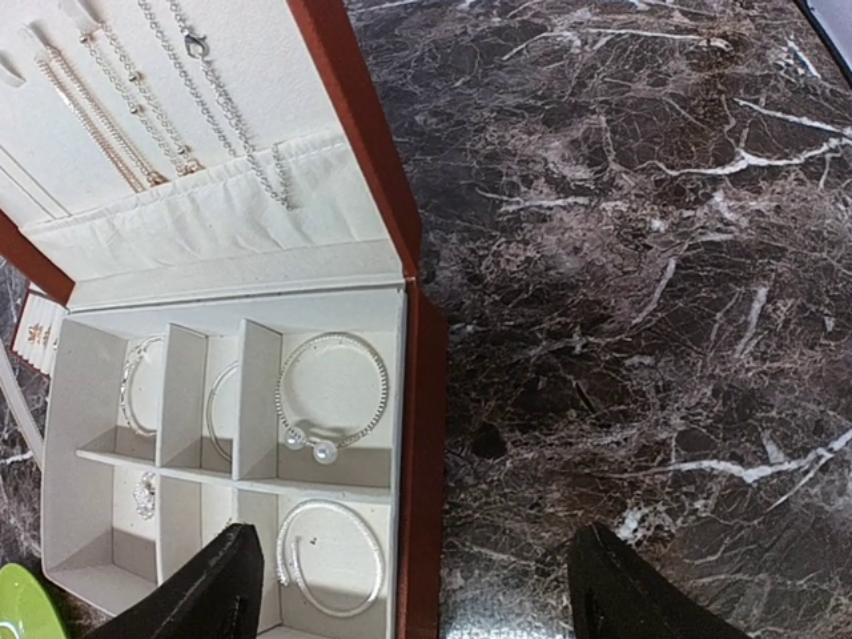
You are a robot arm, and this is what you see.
Prompt: For a loop over y counting up from 0 in top-left-origin pixel coordinates, which is reached first, the mixed jewelry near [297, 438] or the lid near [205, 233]?
Response: the lid

Prompt: Would nudging the lid a little to the left in the camera's view make the gap between the lid and the gripper larger or smaller?
Response: larger

Prompt: Hit the lid sideways toward the nearest side edge of the frame. Which way is that, left or right?
Response: left

Prompt: Which of right or left would make the claim 'the mixed jewelry isn't on the gripper's ___' a lie, judging by the camera view?
Response: left

